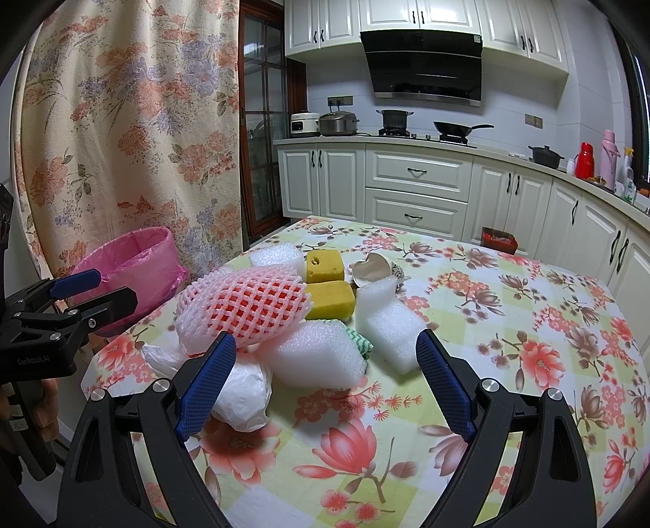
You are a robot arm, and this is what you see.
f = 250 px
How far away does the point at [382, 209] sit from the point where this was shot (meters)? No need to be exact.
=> 1.74
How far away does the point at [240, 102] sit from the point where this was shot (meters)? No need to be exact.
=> 1.52
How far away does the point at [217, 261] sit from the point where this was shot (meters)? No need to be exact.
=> 0.71
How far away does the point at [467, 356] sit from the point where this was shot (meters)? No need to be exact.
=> 0.23
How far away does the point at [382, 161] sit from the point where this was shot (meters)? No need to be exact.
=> 1.57
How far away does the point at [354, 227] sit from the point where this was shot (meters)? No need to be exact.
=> 0.57
